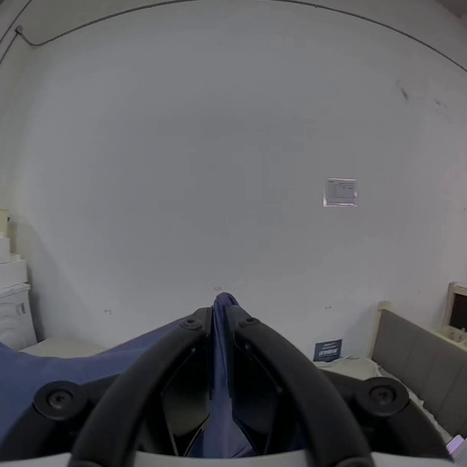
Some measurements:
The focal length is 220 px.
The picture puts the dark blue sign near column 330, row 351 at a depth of 1020 millimeters.
